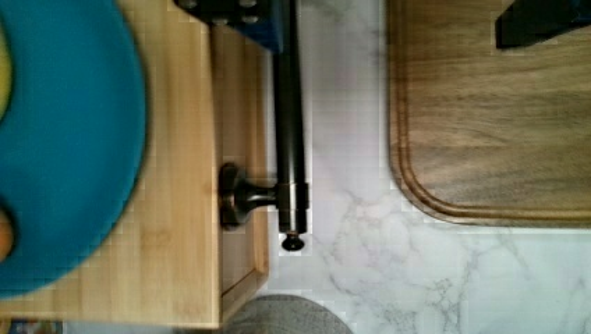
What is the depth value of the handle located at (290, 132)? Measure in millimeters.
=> ~302 mm
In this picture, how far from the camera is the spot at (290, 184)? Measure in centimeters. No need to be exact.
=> ~30 cm
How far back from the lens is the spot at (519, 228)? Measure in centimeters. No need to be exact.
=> ~36 cm
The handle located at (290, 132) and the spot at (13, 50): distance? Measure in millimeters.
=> ~191 mm
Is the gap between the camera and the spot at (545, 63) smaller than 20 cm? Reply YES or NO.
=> NO
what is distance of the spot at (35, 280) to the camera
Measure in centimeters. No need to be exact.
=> ~27 cm
